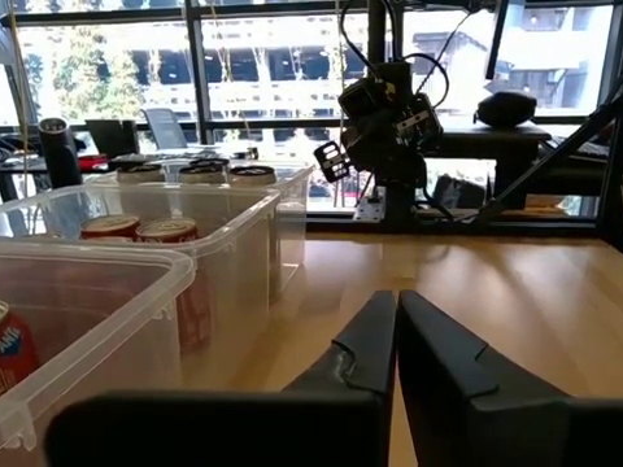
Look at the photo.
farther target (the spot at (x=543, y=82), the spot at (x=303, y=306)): spot at (x=543, y=82)
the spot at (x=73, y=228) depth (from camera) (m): 0.487
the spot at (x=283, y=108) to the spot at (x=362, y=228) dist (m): 2.719
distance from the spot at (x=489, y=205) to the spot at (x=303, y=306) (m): 0.436
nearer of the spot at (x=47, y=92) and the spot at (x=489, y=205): spot at (x=489, y=205)
